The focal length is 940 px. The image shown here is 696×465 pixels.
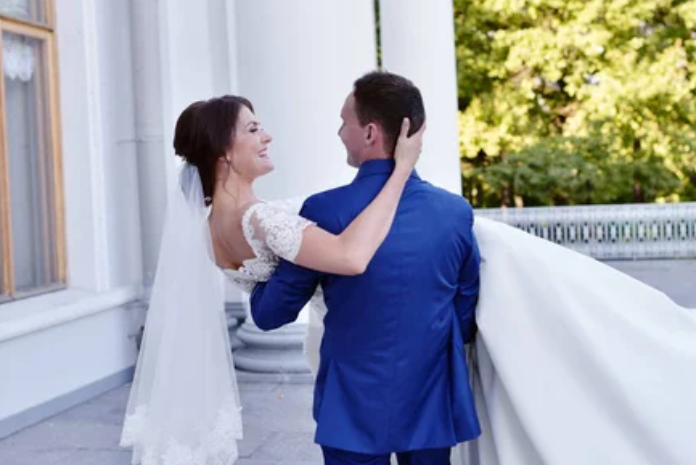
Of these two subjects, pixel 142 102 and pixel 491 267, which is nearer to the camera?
pixel 491 267

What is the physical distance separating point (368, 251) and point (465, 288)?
0.44 meters

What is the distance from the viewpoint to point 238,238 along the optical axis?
293 centimetres

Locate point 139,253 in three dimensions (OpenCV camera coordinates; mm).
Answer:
(-1659, 165, 7547)

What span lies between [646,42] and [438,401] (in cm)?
1796

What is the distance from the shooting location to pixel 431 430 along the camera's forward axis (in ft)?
8.81

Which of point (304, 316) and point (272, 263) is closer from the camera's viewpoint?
point (272, 263)

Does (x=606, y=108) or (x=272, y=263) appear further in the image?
(x=606, y=108)

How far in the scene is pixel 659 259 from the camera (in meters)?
17.8

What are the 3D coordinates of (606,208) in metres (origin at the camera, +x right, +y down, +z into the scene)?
(5.05, -0.47, 18.16)

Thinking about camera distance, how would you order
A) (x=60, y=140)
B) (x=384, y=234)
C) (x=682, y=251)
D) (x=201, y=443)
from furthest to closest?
(x=682, y=251) → (x=60, y=140) → (x=201, y=443) → (x=384, y=234)

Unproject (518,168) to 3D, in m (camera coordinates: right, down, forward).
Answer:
(3.61, -1.36, 19.78)

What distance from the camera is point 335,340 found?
2.71 m

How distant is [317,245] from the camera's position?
2.52 meters

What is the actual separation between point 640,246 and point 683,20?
498cm

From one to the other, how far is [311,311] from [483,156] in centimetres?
1876

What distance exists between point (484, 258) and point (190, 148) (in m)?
0.98

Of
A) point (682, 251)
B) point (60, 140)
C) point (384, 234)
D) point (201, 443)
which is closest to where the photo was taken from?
point (384, 234)

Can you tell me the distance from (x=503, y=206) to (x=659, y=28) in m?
5.10

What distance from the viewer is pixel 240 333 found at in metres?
7.63

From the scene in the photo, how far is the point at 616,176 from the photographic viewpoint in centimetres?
2017

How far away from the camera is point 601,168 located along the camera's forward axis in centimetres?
2010

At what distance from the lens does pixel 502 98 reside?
777 inches
